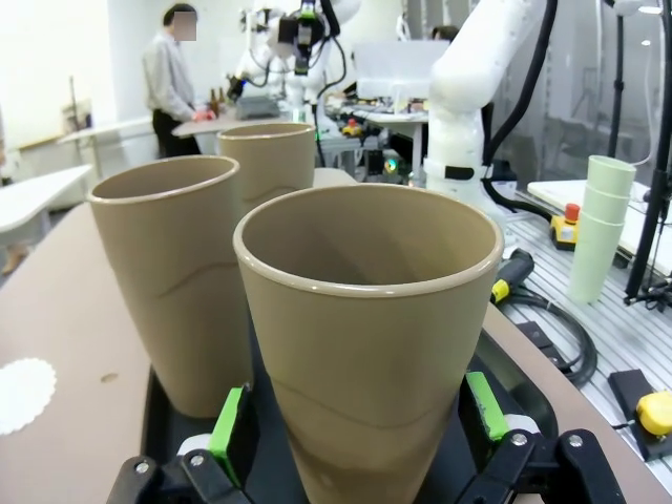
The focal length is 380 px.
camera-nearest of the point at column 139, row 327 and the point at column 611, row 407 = point at column 139, row 327
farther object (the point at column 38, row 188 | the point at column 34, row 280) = point at column 38, row 188
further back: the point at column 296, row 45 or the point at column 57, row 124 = point at column 57, row 124
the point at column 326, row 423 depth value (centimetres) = 11.2
